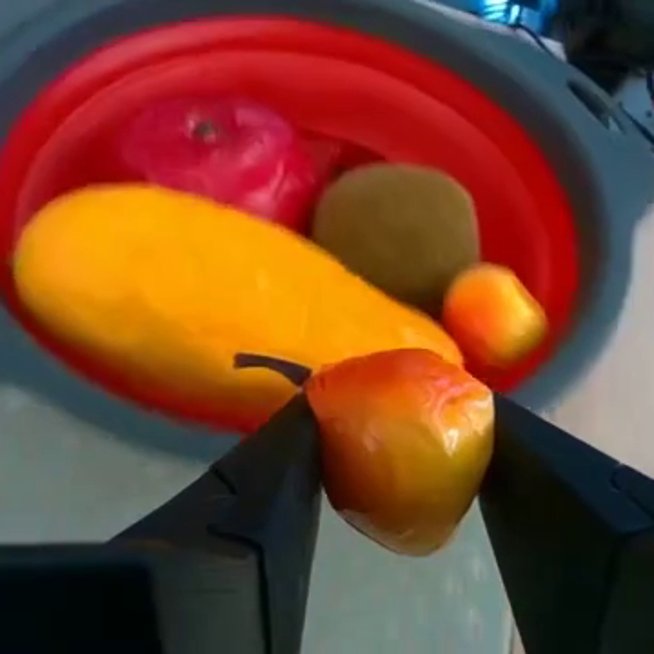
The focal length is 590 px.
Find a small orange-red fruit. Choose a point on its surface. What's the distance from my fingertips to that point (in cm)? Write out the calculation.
Where the fingertips would meet: at (409, 425), depth ≈ 10.9 cm
Small orange-red fruit: at (400, 451), depth ≈ 8.5 cm
Ahead = object depth - fingertip depth = 8.5 - 10.9 = -2.4 cm
Right of the fingertips ≈ -0.4 cm
Down from the fingertips ≈ 0.0 cm
Total distance = √(ahead² + right² + down²) = √((-2.4)² + (-0.4)² + 0.0²) = 2.4 cm
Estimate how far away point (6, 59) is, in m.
0.17
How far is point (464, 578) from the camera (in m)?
0.33
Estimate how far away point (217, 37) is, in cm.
22.5
